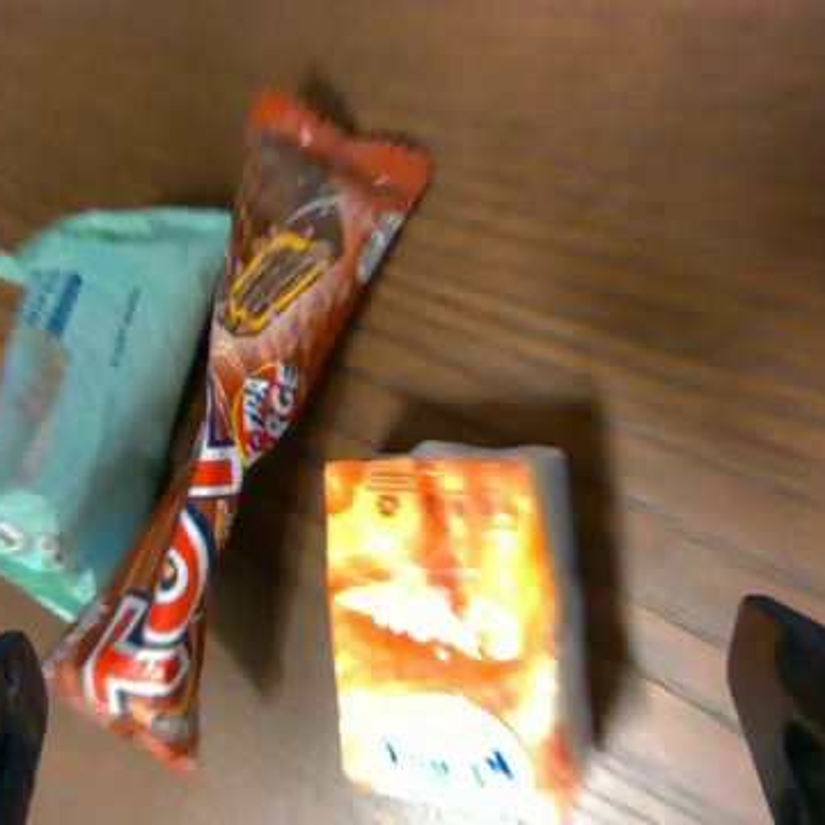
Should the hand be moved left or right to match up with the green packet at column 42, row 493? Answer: Left
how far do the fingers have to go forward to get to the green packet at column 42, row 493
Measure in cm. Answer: 9.5 centimetres
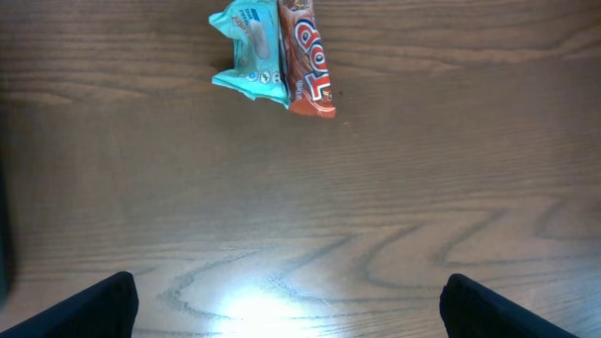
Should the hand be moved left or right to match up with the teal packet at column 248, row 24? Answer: Left
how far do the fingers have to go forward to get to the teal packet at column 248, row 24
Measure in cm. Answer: 28.1 centimetres
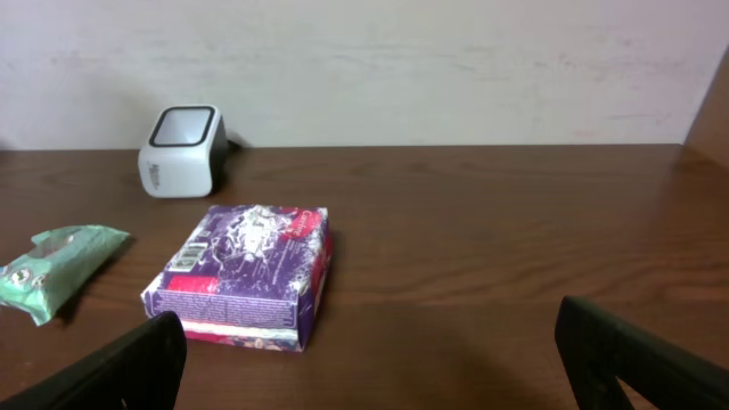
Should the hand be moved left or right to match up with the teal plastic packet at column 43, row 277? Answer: Left
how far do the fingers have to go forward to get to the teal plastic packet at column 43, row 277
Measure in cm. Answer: 16.4 centimetres
